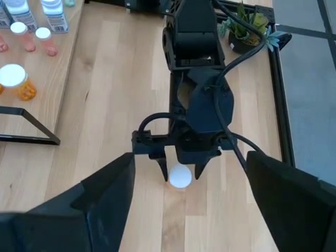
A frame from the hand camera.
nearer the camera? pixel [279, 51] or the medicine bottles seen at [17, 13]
medicine bottles seen at [17, 13]

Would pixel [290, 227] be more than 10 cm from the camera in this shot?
no

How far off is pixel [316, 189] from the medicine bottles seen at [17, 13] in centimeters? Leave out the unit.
57.7

